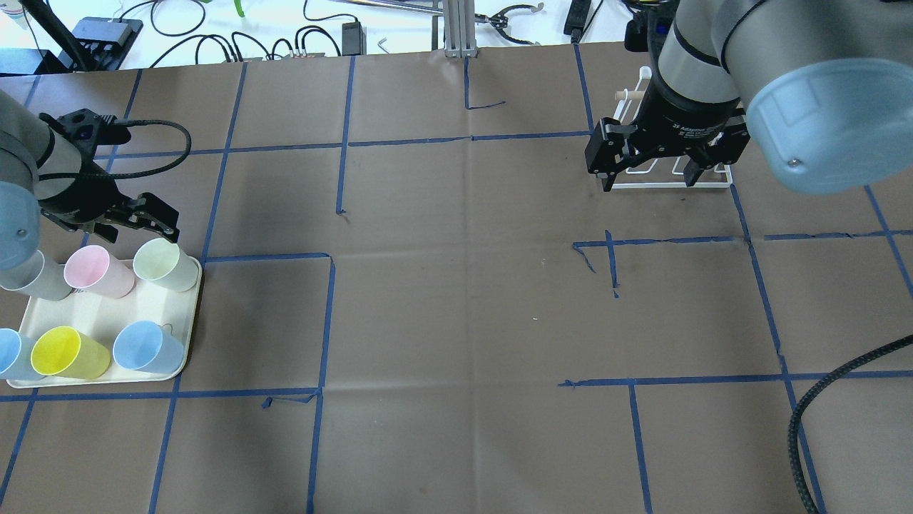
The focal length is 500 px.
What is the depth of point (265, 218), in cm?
94.0
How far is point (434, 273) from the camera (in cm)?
86.8
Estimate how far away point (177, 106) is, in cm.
106.3
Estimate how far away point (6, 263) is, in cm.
43.2
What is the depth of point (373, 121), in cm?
101.7
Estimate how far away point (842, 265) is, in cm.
83.5
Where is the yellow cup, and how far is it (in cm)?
(63, 351), 80.7 cm
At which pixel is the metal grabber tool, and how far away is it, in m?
(499, 20), 1.211 m
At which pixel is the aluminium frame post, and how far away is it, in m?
(460, 41), 1.032 m
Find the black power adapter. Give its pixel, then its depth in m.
(353, 34), 1.217 m
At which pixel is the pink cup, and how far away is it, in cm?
(90, 267), 86.3 cm
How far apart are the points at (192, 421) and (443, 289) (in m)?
0.449
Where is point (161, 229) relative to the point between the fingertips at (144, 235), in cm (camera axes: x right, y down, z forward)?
5.4, -0.6, -4.9
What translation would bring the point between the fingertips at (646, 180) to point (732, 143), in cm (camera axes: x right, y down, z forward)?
5.3, -2.4, -8.3
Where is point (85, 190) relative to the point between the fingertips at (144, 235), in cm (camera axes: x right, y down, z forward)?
2.6, -4.6, -14.6
